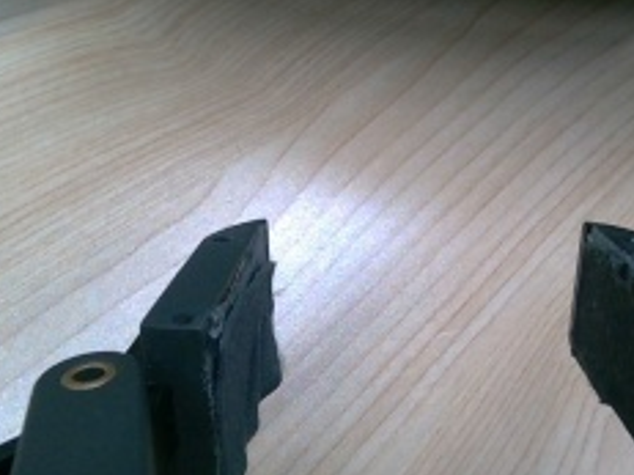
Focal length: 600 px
The spot at pixel (234, 415) and the spot at pixel (467, 308): distance? (in cm) Tell me briefly.
Answer: About 10 centimeters.
How big is the depth gap between the spot at pixel (122, 174) and the spot at pixel (171, 341)? (in cm) Tell me briefly.
Answer: Something like 9 centimeters.
Give an estimate of the distance between the spot at pixel (248, 369) and the spot at pixel (171, 341). (in cm) Tell me briefly.
Answer: I'd say 2 centimeters.
Looking at this photo, is the spot at pixel (467, 308) or the spot at pixel (234, 415) farther from where the picture was taken? Tell me briefly.
Answer: The spot at pixel (467, 308) lies farther out.
Give me the range from the camera to the spot at pixel (580, 473). (in cm) Tell me briefly.
Answer: The camera is 14 centimeters from the spot at pixel (580, 473).
What's the camera depth reading for the spot at pixel (9, 292)? (in cm) Tell me briefly.
Answer: Its depth is about 14 centimeters.
In this photo, does the spot at pixel (248, 369) lie less than 4.3 centimeters from the point the shot was taken from?
Answer: no
